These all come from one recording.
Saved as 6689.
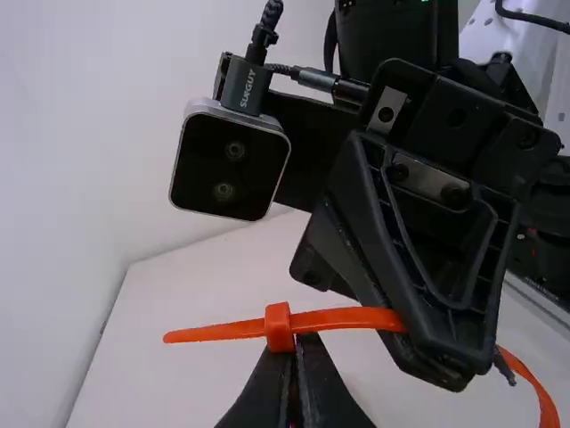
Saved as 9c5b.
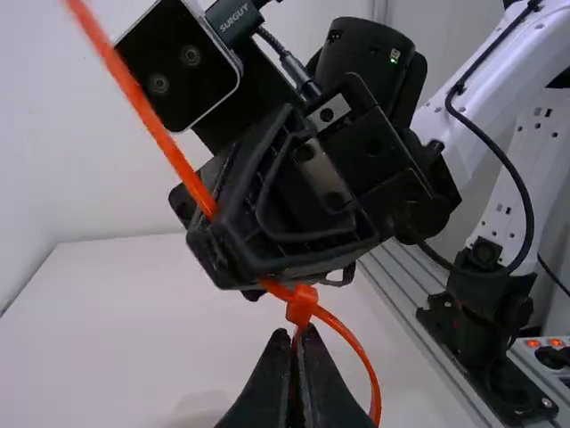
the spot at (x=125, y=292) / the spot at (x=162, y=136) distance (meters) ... 0.676
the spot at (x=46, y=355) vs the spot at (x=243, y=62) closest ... spot at (x=243, y=62)
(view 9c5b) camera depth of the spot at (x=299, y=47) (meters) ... 0.802
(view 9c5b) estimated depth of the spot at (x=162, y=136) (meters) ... 0.078
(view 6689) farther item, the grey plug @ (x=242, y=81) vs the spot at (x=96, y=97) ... spot at (x=96, y=97)
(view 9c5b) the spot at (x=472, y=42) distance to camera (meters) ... 0.876
